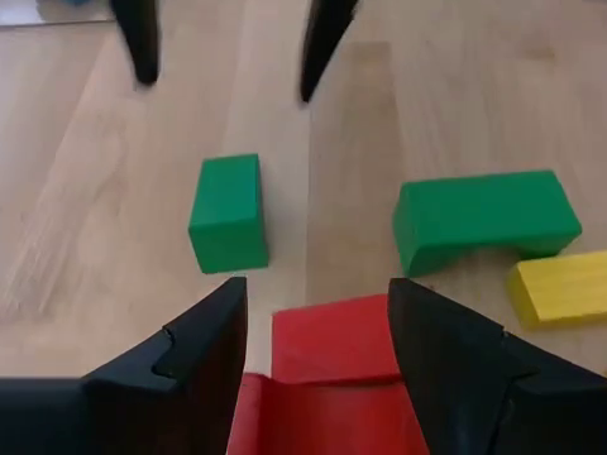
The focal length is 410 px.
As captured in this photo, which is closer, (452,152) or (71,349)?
(71,349)

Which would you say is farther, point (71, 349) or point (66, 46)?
point (66, 46)

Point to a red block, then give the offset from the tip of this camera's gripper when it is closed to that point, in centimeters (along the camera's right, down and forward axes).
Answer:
(335, 341), offset (0.7, 2.2, 4.1)

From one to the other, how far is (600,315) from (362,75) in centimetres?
16.7

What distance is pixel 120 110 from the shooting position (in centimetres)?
23.5

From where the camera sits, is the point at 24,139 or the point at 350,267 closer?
the point at 350,267

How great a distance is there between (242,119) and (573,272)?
0.562 feet

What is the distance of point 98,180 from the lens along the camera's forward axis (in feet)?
0.687

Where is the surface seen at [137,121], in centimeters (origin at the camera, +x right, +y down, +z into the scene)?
(-9.5, -6.1, 23.0)

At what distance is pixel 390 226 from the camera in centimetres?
18.9

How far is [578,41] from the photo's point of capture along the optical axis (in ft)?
0.819

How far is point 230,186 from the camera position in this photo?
18.3 cm

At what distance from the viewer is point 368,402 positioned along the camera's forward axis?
13.9 centimetres

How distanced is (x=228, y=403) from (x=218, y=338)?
0.059 feet

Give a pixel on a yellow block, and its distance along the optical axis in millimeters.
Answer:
(600, 281), 158 millimeters

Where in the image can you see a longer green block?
(486, 220)

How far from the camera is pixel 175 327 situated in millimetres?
75

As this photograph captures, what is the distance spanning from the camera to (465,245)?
15.6 cm

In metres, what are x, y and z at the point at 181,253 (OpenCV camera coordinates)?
(-0.056, 0.012, 0.186)

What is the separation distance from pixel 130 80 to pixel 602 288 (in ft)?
0.863
